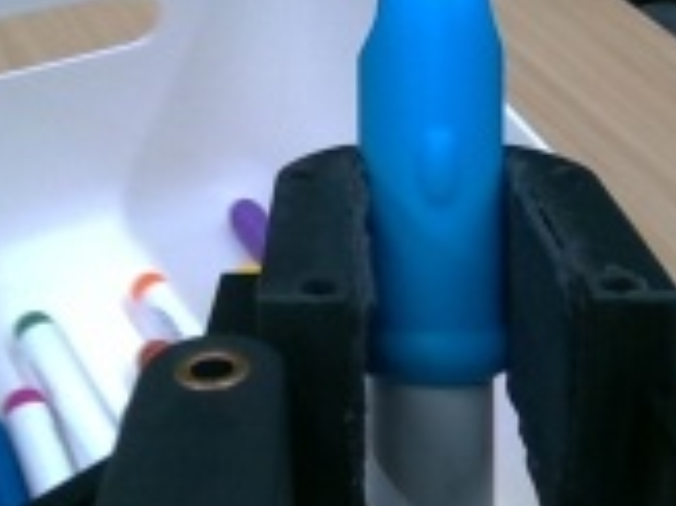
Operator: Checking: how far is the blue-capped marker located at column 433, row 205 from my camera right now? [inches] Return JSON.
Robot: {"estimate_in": 3.8}
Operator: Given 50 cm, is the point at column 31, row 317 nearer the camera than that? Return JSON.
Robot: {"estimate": true}
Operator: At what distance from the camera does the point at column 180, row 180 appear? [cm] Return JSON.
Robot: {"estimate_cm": 39.2}
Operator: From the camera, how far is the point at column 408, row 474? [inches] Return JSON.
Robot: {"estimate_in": 3.9}
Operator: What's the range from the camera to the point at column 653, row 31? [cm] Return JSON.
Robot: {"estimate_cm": 53.9}
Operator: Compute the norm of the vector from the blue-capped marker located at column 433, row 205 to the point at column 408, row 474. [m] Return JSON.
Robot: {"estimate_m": 0.029}
